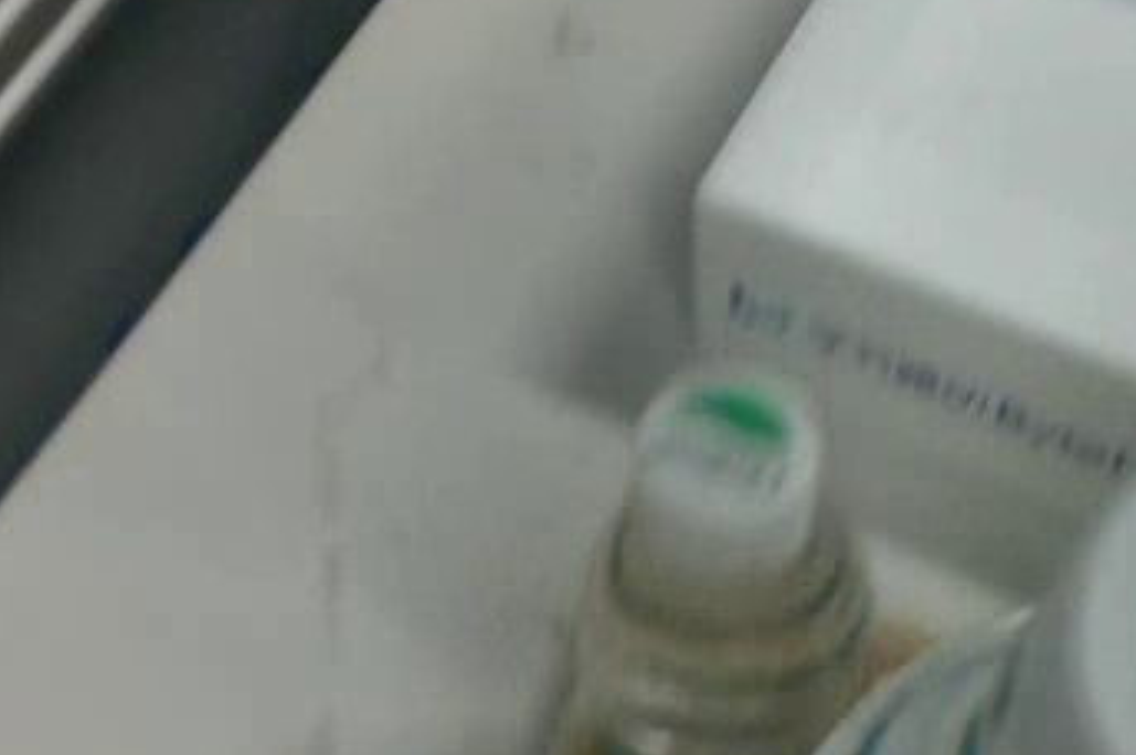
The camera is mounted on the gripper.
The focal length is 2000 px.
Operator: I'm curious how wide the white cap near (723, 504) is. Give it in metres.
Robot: Approx. 0.03 m.
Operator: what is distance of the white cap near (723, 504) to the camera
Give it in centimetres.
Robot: Approx. 34 cm.
